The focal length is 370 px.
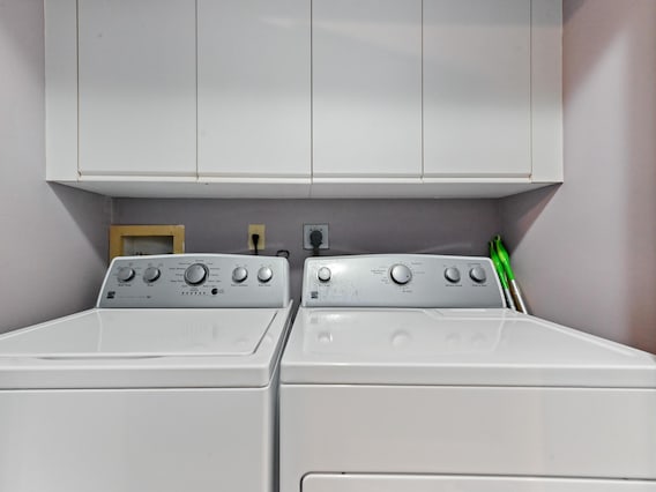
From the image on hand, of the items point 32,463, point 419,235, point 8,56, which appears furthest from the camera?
point 419,235

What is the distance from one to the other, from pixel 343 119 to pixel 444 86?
0.99 ft

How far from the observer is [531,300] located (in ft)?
4.01

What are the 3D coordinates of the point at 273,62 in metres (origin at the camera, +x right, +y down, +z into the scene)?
(-0.16, -0.52, 1.03)

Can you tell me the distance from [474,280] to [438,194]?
0.34 meters

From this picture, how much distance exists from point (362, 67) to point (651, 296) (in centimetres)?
87

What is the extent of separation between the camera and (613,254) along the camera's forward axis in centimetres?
88

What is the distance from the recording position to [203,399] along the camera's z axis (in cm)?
54

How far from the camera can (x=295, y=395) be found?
1.89 ft

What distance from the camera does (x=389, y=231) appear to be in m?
1.44

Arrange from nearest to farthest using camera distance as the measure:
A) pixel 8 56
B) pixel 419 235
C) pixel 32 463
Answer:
pixel 32 463, pixel 8 56, pixel 419 235

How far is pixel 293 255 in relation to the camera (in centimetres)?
142

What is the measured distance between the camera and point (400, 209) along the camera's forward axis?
1447 mm

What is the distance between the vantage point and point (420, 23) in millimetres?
1053

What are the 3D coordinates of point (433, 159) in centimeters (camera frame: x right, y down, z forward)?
(31, -25, 108)

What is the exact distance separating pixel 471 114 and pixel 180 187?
0.90 meters

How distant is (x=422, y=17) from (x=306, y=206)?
2.33 ft

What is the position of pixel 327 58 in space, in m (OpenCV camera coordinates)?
(0.00, -0.53, 1.04)

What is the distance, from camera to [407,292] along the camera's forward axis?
115cm

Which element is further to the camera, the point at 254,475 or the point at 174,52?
the point at 174,52

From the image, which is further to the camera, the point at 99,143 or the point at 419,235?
the point at 419,235

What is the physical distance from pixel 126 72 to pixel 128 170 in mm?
271

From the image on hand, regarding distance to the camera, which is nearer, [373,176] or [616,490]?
[616,490]
